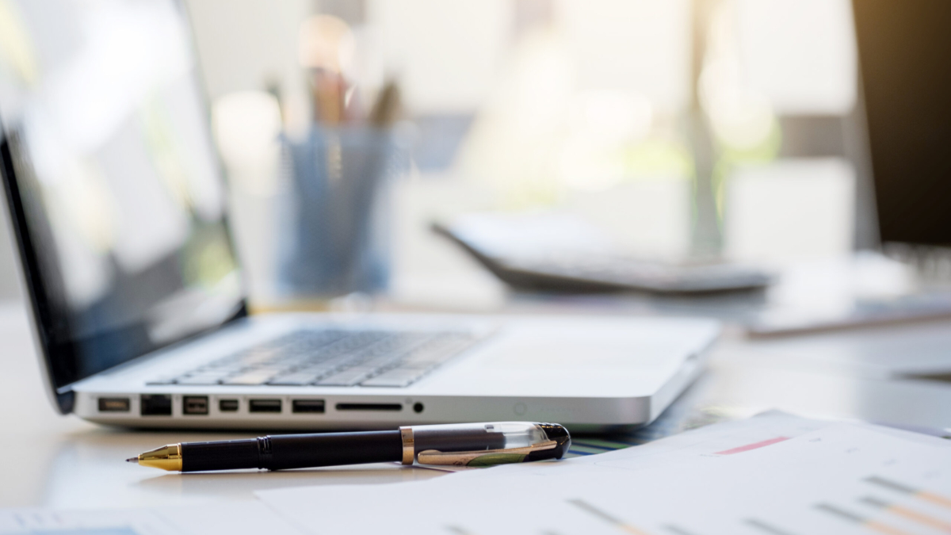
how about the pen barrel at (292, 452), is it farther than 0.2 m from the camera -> Yes
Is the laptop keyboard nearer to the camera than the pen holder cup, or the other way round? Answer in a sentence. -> When the pen holder cup and the laptop keyboard are compared by distance to the camera, the closer is the laptop keyboard.
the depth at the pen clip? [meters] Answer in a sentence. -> In this image, the depth of the pen clip is roughly 0.424 m.
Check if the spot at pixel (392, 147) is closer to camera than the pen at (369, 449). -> No
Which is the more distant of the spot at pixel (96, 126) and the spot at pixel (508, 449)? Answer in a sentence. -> Of the spot at pixel (96, 126) and the spot at pixel (508, 449), the one with the larger depth is the spot at pixel (96, 126).
